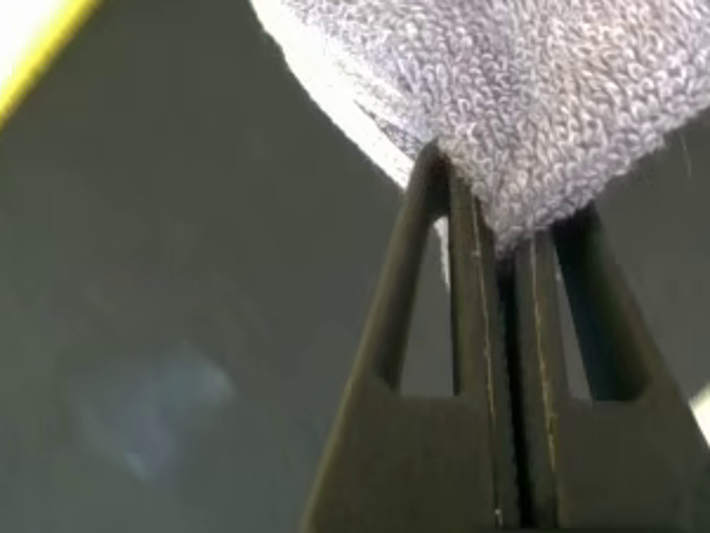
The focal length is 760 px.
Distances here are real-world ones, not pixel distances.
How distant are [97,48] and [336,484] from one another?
0.568 feet

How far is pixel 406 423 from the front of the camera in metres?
0.083

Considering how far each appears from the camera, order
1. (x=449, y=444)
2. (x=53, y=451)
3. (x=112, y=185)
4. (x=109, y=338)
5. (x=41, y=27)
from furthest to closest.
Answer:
(x=53, y=451), (x=109, y=338), (x=112, y=185), (x=41, y=27), (x=449, y=444)

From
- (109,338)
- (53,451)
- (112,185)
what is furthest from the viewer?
(53,451)

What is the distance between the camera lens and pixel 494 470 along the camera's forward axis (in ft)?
0.261

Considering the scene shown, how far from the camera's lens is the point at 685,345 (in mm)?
238

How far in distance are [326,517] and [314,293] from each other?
0.172m

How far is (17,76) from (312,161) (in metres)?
0.086

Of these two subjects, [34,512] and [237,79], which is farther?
[34,512]

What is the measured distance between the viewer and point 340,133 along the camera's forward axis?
0.715 ft

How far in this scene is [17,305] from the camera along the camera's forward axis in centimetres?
26.4

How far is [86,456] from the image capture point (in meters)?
0.298

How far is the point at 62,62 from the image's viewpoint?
0.218 m

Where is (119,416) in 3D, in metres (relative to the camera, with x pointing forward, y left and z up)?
(0.285, 0.084, -0.054)

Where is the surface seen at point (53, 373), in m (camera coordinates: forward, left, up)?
(0.278, 0.105, -0.037)

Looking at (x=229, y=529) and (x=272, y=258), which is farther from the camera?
(x=229, y=529)

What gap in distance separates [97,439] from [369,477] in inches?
9.36

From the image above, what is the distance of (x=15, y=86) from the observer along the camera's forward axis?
22.2cm

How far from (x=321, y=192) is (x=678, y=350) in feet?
0.409

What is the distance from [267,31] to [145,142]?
5.1 centimetres

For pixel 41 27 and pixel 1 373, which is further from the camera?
pixel 1 373

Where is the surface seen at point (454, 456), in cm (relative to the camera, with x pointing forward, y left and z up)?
(8.1, -1.1, -2.0)

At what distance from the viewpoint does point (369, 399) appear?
0.085 meters
